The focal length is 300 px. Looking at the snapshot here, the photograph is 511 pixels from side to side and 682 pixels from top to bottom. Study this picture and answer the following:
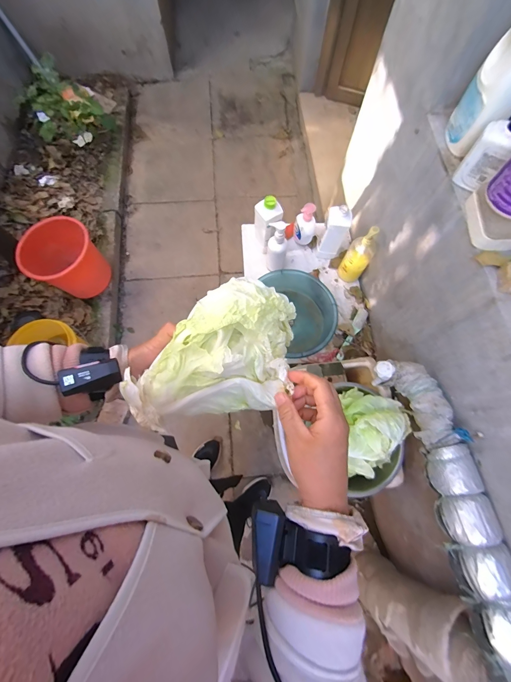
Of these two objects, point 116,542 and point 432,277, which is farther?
point 432,277

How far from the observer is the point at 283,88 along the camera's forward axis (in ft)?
6.225

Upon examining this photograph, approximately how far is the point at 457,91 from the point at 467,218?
289 mm

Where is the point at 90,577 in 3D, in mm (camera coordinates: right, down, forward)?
(-106, 152, 191)

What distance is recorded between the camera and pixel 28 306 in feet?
4.545

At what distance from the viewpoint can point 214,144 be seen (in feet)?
5.818

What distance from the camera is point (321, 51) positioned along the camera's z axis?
161.6cm

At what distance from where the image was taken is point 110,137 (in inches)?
66.34

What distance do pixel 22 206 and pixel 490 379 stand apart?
1995 mm

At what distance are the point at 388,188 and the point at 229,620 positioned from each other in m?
1.057

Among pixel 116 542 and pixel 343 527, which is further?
pixel 343 527

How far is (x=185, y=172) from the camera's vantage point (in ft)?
5.692

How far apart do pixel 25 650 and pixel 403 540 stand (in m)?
1.104

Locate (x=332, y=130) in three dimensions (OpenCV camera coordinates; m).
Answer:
(0.450, -1.229, 1.741)

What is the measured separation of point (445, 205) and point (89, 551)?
836mm

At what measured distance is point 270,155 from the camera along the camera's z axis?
1.791 m

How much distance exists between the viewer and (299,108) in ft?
6.019

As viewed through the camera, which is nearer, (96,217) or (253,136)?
(96,217)

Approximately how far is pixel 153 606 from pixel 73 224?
1467 millimetres

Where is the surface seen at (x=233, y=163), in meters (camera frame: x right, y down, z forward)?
(-0.132, -1.045, 1.748)

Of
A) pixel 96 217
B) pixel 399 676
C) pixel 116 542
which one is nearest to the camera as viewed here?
pixel 116 542

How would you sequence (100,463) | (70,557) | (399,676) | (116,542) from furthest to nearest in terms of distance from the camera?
(399,676), (100,463), (116,542), (70,557)

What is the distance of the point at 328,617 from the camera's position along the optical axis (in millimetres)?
259
